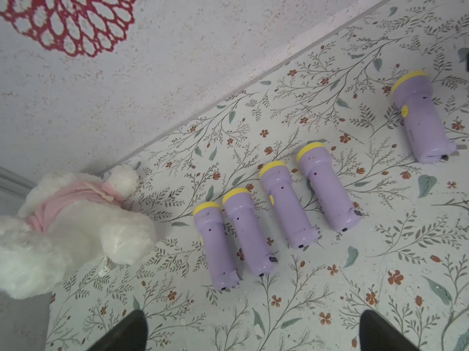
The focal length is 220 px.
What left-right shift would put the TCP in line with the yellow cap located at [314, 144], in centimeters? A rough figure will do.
8 to the right

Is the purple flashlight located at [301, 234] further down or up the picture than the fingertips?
up

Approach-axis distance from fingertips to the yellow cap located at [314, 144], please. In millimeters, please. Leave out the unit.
247

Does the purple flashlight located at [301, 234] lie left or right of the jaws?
right

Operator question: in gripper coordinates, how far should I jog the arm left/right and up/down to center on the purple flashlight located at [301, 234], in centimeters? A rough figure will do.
6 to the right and 8 down

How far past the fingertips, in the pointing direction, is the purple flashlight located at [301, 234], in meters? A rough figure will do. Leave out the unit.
0.17

